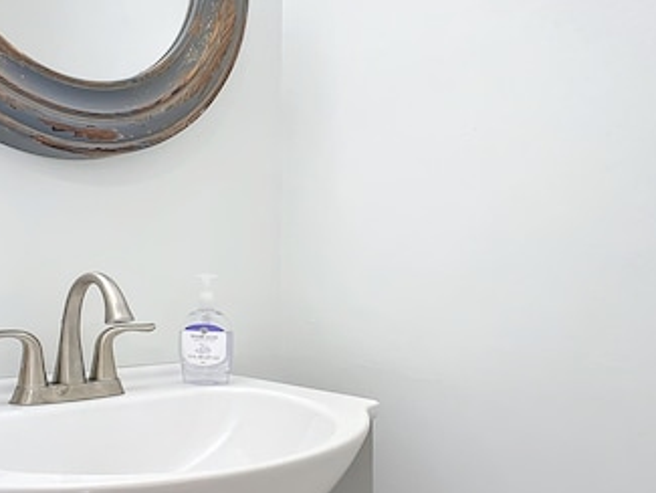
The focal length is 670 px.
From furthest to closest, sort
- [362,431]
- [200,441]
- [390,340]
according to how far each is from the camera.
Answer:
[390,340] > [200,441] > [362,431]

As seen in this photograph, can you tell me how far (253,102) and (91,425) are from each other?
2.33 feet

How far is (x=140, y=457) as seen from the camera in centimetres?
92

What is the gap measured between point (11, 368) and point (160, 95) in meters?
0.49

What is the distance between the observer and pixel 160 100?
1.08m

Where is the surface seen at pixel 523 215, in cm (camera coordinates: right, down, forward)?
(28, -4, 104)

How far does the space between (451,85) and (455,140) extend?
0.09 m

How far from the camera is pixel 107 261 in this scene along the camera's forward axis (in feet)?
3.46

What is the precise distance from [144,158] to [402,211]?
45 centimetres

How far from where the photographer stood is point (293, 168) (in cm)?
134

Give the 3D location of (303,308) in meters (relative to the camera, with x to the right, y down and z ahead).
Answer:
(-0.05, 0.12, 1.32)

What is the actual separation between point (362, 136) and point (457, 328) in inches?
14.8

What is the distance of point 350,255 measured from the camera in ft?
4.07

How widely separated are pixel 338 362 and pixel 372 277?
174 mm

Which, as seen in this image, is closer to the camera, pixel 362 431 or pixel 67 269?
pixel 362 431

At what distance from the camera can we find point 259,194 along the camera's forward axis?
1319mm

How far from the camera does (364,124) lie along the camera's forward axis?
1.23 meters

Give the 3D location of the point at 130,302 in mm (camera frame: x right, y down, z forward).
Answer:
(-330, 92, 1083)

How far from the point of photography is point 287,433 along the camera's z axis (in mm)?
968

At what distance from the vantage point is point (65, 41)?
3.26ft

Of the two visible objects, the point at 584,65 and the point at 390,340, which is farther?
the point at 390,340

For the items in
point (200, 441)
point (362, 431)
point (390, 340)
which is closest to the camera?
point (362, 431)
